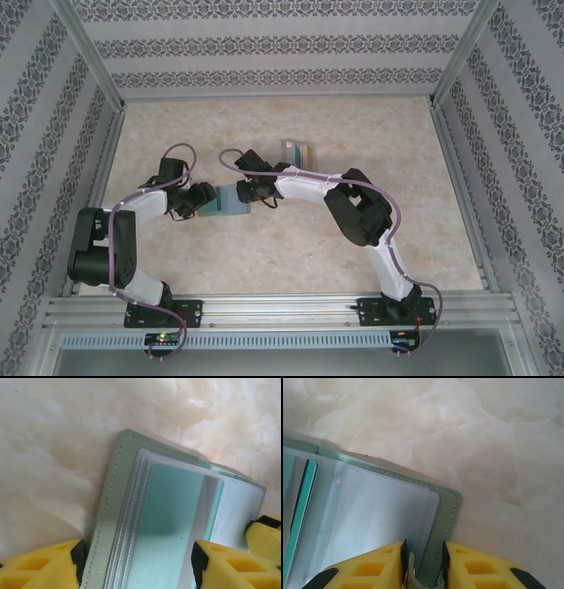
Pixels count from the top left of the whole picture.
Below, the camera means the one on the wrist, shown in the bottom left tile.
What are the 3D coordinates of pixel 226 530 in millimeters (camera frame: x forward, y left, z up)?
(142, -73, -38)

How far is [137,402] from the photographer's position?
93 mm

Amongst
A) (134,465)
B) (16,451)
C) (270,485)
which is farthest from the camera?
(270,485)

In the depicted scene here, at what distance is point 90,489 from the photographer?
91mm

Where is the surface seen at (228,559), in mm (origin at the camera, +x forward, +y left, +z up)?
(70, -37, -30)

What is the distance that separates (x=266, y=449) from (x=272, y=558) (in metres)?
0.094

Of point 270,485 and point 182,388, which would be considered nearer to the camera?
point 182,388

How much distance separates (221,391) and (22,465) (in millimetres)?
129

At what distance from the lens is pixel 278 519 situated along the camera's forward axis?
15.6cm

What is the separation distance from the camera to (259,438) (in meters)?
0.148

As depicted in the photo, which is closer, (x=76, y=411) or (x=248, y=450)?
(x=76, y=411)

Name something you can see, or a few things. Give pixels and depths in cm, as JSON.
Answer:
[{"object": "holder", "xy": [137, 558], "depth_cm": 10.4}, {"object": "teal credit card", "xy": [175, 523], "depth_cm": 11.0}]

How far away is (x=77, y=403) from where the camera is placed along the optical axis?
0.262ft

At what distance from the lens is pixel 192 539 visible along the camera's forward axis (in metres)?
0.120

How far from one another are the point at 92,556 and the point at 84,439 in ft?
0.207

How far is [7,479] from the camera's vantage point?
74mm

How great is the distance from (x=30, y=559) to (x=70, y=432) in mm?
57

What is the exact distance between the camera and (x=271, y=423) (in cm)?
15.2
